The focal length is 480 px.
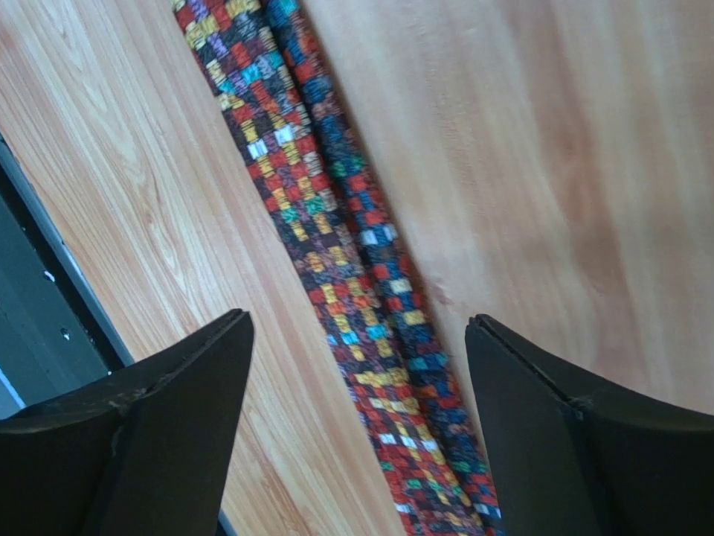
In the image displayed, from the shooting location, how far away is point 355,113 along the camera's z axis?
0.176 metres

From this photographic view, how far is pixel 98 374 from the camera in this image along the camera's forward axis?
318 millimetres

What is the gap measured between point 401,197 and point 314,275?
0.051m

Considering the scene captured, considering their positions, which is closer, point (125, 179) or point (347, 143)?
point (347, 143)

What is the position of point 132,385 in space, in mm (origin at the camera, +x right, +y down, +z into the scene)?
(-40, 21, 85)

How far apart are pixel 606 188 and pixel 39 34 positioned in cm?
25.0

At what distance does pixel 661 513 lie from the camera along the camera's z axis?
0.056 m

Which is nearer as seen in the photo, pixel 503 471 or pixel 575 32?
pixel 503 471

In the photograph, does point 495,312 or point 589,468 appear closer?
point 589,468

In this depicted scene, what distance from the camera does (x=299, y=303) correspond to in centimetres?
22.5

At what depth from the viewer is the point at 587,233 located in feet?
0.527

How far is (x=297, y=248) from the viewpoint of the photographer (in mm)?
205

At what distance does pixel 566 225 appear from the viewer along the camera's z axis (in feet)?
0.533

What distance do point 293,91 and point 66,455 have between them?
149 mm

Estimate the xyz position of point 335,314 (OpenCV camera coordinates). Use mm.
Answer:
(-9, 20, 209)

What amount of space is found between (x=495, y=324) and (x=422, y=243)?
0.068 metres

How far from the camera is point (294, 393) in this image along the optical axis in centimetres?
25.3

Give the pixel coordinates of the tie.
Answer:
[337,234]
